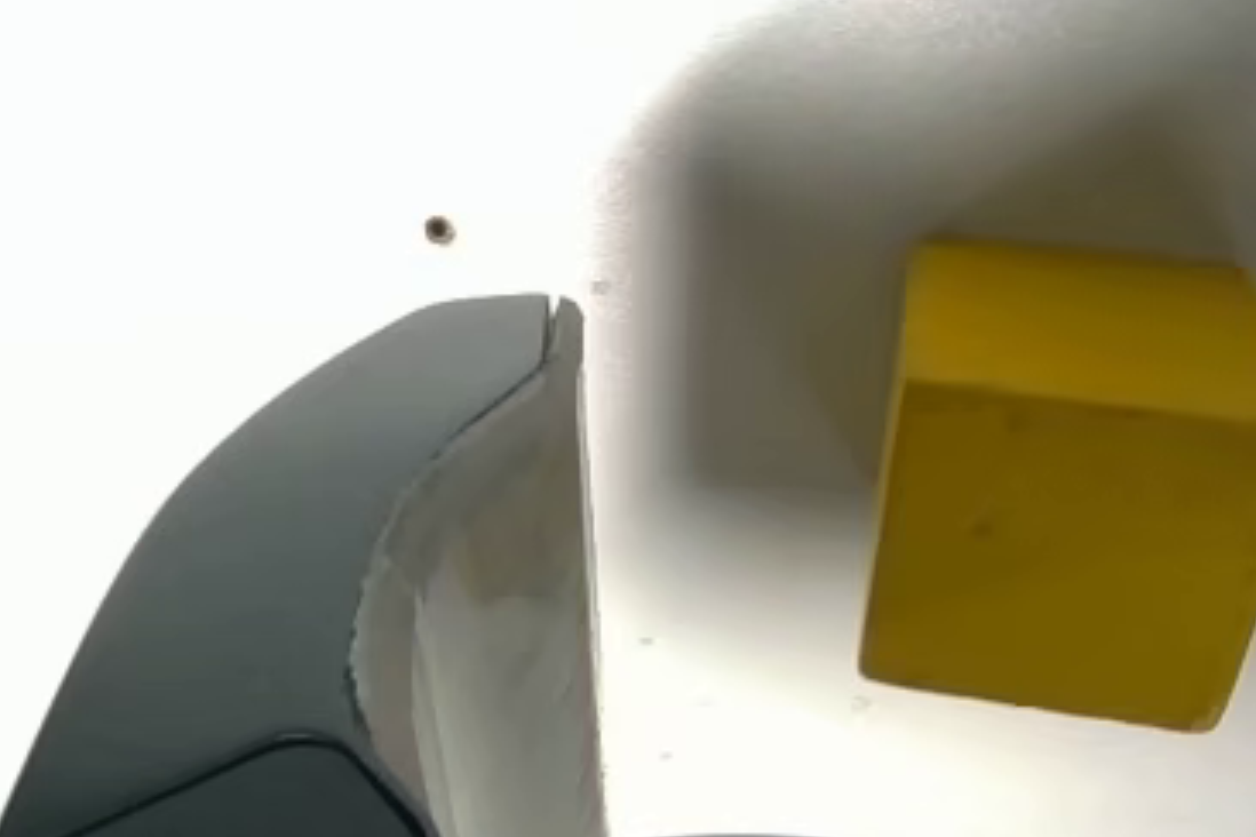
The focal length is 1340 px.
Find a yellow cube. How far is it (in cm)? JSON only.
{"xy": [1082, 485], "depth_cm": 13.9}
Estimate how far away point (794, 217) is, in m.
0.17
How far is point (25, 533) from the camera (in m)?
0.23
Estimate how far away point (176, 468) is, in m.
0.22
